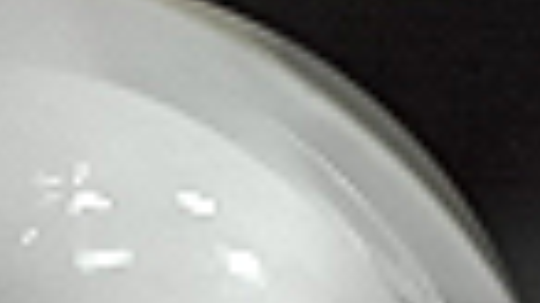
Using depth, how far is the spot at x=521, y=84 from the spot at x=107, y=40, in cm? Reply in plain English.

A straight line from the spot at x=521, y=84 to the spot at x=107, y=40 would be 30.1 cm long.

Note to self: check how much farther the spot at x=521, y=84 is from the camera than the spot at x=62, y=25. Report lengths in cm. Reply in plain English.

How much farther the spot at x=521, y=84 is than the spot at x=62, y=25 from the camera: 23.7 cm.

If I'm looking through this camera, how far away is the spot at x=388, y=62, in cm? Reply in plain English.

The spot at x=388, y=62 sits 42.0 cm from the camera.

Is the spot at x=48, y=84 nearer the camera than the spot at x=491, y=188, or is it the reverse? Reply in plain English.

Looking at the spot at x=48, y=84 and the spot at x=491, y=188, what sits nearer the lens is the spot at x=48, y=84.

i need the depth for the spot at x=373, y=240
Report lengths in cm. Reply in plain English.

The spot at x=373, y=240 appears at a camera distance of 14.3 cm.

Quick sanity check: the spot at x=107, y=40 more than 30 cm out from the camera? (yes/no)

No.

